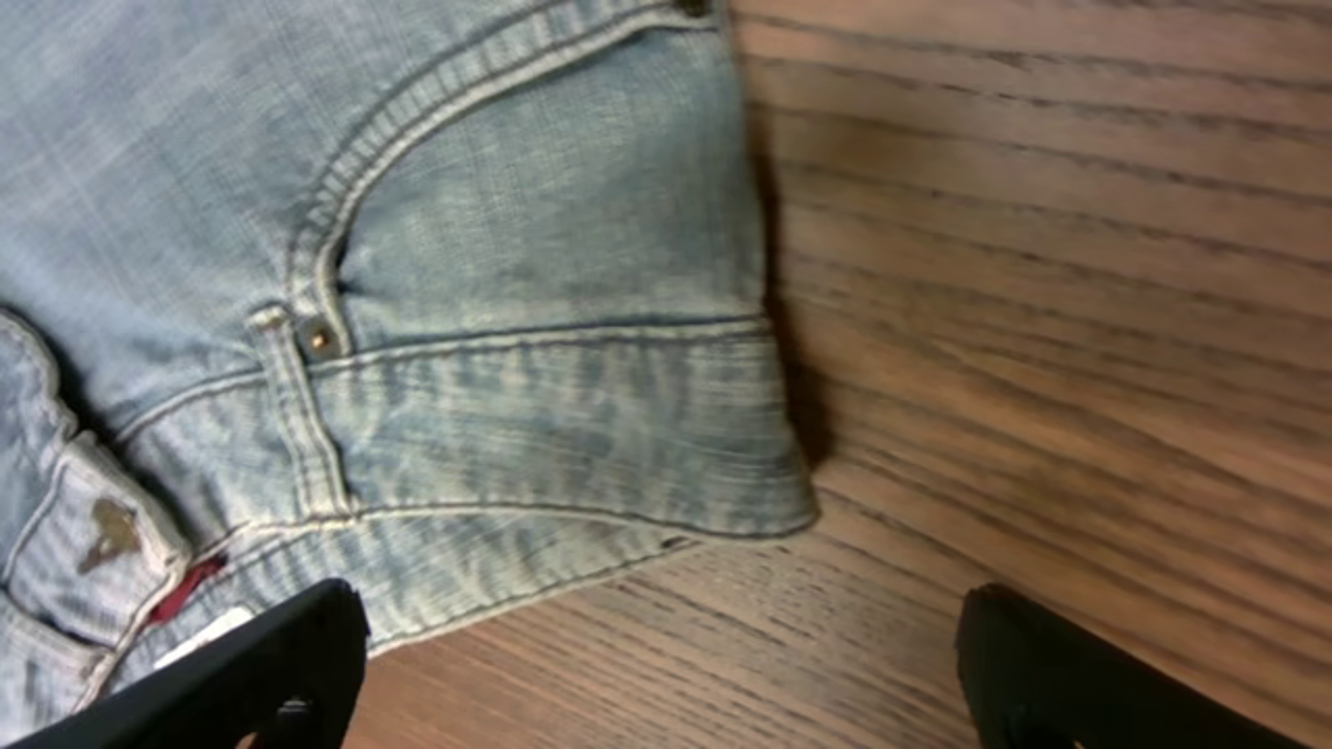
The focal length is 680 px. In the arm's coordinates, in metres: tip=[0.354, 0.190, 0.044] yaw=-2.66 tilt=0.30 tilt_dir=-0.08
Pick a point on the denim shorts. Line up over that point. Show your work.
Denim shorts: at (390, 367)
Where the gripper would land: (713, 492)
Offset right in the picture ~ -0.072 m
Offset up in the picture ~ 0.020 m
Picture right, in the arm's axes = (cos(yaw), sin(yaw)) = (cos(-2.66), sin(-2.66)) = (-0.886, -0.463)
Picture up, in the arm's axes = (-sin(yaw), cos(yaw)) = (0.463, -0.886)
Move = offset right * picture right + offset up * picture up = -0.072 * (-0.886, -0.463) + 0.020 * (0.463, -0.886) = (0.073, 0.016) m
Target = tip + move = (0.354, 0.190) + (0.073, 0.016) = (0.427, 0.206) m
Length of the move = sqrt(0.073**2 + 0.016**2) = 0.075 m
Lined up to begin with (within 0.02 m)? 0.075 >= 0.02, so no
